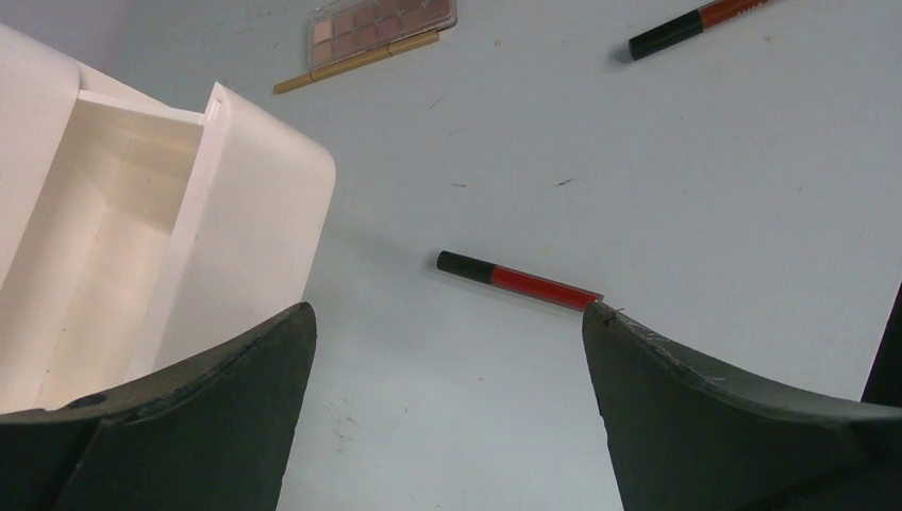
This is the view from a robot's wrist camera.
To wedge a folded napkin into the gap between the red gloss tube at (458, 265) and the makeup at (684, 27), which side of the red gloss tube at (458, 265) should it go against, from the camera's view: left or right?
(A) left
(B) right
B
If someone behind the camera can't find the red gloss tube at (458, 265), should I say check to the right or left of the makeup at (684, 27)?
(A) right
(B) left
B
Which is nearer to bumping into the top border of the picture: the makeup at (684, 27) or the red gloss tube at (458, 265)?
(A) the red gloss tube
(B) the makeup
B
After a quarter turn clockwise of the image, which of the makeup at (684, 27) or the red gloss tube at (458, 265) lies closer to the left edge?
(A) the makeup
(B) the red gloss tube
B
